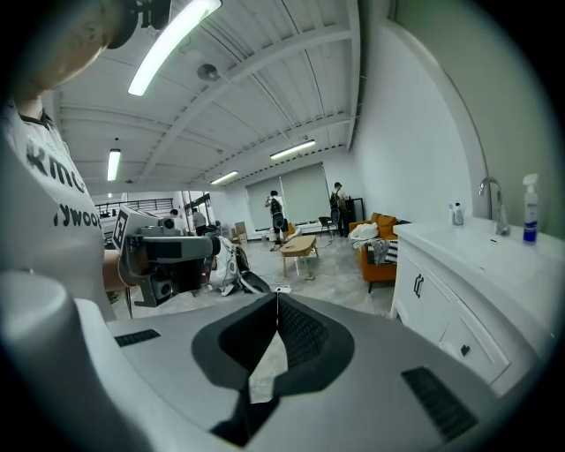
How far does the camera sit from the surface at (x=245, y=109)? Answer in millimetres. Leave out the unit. 1742
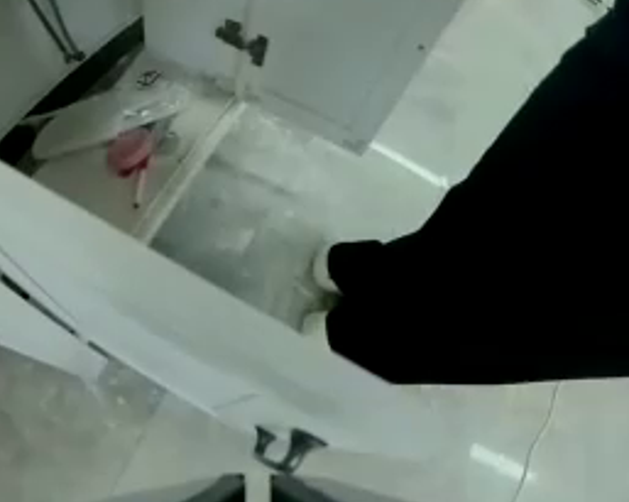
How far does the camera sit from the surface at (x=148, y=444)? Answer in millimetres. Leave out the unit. 596
